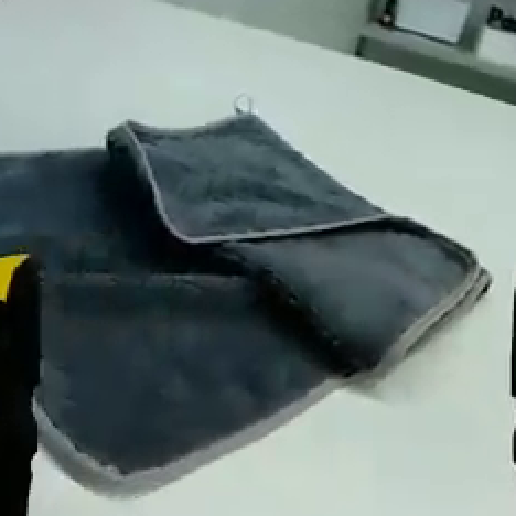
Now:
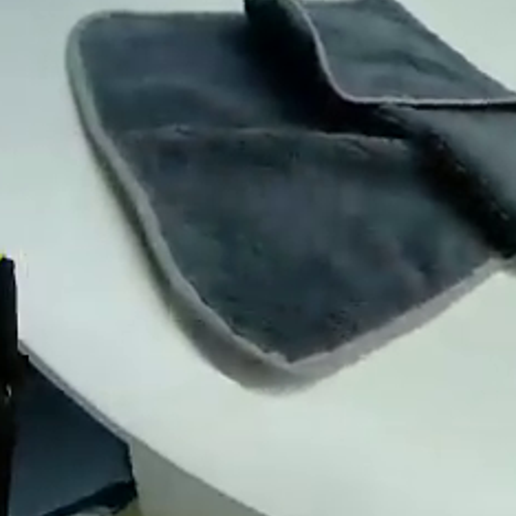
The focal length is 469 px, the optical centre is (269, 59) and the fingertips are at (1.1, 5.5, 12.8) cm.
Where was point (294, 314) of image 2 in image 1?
[130, 435]
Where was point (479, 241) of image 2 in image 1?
[314, 364]
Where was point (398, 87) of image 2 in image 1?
[242, 222]
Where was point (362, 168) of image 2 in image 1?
[198, 305]
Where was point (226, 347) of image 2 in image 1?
[71, 461]
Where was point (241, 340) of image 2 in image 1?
[82, 457]
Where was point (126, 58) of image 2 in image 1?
out of view
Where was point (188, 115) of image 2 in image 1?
[45, 260]
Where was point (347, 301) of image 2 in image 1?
[178, 424]
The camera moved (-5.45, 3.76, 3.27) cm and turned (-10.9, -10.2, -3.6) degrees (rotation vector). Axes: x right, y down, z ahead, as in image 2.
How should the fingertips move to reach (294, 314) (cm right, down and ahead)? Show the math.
Match in image 1: (130, 435)
Lens distortion: too large to triangulate
Depth ≈ 17.0 cm
Right of the camera ≈ 1.0 cm
Down from the camera ≈ 10.4 cm
From the fingertips = (right, down, depth) - fingertips = (1.0, 10.4, 17.0) - (1.1, 5.5, 12.8) = (-0.1, 4.9, 4.2) cm
Is that point where the fingertips would close? no
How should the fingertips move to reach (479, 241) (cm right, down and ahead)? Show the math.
Match in image 1: (314, 364)
Lens distortion: too large to triangulate
Depth ≈ 22.9 cm
Right of the camera ≈ 11.8 cm
Down from the camera ≈ 10.2 cm
From the fingertips = (right, down, depth) - fingertips = (11.8, 10.2, 22.9) - (1.1, 5.5, 12.8) = (10.7, 4.7, 10.1) cm
Is that point where the fingertips would close? no
